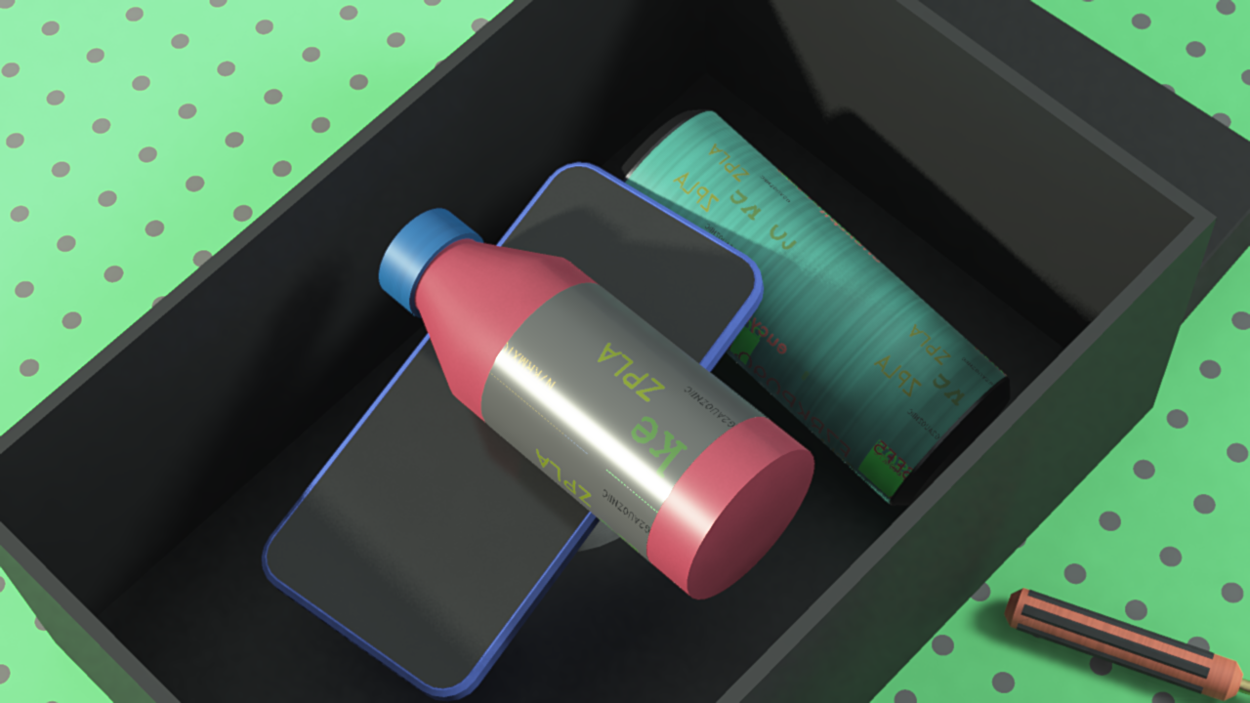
camera depth of the phone located at (x=457, y=498) - 69.7 cm
range the can located at (x=827, y=314) to the bottle located at (x=602, y=402) - 10.2 cm
camera-to-can located at (x=827, y=314) distance - 71.8 cm
the bottle located at (x=602, y=402) z-depth - 64.5 cm
